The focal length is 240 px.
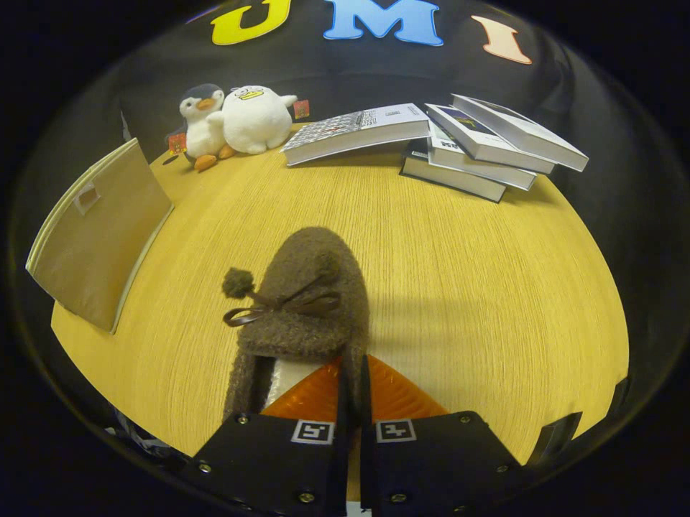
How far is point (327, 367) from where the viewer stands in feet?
0.409

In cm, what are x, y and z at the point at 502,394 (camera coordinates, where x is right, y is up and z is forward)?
(14.1, -14.0, 14.2)

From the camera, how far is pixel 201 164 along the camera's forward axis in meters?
0.397

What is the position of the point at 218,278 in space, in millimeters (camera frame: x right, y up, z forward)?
(-147, -26, 247)

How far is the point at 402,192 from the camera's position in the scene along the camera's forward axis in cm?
31.0

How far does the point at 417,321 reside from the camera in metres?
0.202

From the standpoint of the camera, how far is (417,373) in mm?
170

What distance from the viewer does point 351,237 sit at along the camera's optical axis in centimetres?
26.8

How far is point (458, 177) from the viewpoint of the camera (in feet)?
0.956

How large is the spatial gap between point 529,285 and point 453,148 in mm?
222

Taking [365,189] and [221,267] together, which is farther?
[365,189]

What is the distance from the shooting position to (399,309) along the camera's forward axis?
0.211 meters

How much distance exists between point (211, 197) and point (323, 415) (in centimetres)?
40.1

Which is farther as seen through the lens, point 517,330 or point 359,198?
point 359,198

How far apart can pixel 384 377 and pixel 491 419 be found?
141mm

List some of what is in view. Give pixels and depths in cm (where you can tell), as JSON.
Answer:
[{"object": "beige storage box", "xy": [98, 230]}, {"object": "brown fuzzy shoe", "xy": [306, 301]}, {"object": "penguin", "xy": [204, 126], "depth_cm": 34.6}, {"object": "wooden table", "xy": [479, 287], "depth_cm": 21.6}, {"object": "white duck", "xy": [256, 118], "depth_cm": 35.8}]

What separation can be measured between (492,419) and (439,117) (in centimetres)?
48.5

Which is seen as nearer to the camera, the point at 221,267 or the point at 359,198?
the point at 221,267
